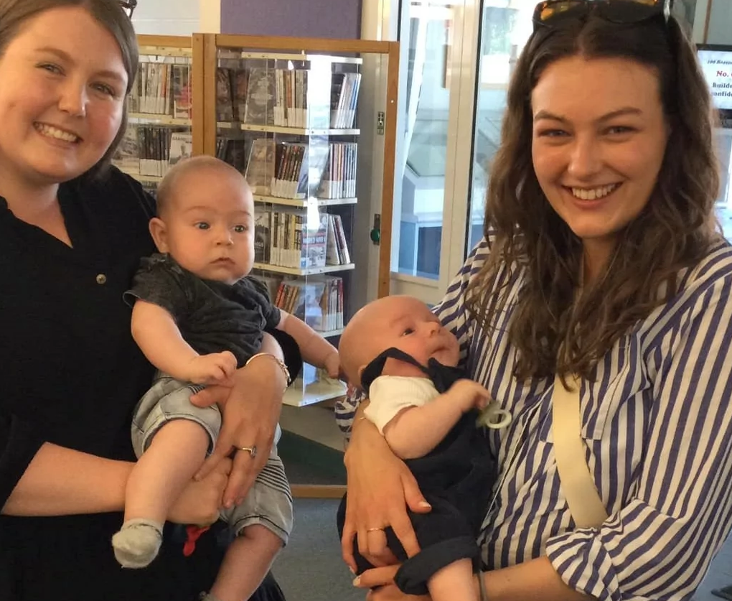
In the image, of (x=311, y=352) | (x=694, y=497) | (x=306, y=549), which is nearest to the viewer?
(x=694, y=497)

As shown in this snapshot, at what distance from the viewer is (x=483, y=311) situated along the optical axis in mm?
1538

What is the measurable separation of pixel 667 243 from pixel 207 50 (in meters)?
3.23

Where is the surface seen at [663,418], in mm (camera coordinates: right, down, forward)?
(390, 155, 1218)

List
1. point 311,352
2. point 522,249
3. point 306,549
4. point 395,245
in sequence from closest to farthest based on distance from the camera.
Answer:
point 522,249, point 311,352, point 306,549, point 395,245

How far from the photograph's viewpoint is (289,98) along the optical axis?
4.21 meters

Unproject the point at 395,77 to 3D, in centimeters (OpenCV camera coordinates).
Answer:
(13, -102, 413)

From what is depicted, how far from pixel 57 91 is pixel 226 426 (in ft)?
1.92

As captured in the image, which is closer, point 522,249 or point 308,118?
point 522,249

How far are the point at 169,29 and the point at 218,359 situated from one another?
10.0 m

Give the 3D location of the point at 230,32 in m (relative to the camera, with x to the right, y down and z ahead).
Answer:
(-0.84, -1.67, 5.59)

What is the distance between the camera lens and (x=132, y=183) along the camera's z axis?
168 cm

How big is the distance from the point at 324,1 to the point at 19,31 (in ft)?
13.0

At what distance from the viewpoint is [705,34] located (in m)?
7.12

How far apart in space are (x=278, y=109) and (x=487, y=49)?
1.19 meters

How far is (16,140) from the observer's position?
4.30 ft

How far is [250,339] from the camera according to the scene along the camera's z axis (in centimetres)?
161

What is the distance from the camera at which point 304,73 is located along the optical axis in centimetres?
417

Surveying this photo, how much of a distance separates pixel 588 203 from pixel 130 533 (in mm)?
806

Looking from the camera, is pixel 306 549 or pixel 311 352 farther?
pixel 306 549

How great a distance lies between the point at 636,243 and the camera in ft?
4.33

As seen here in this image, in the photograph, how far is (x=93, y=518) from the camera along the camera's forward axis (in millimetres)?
1396
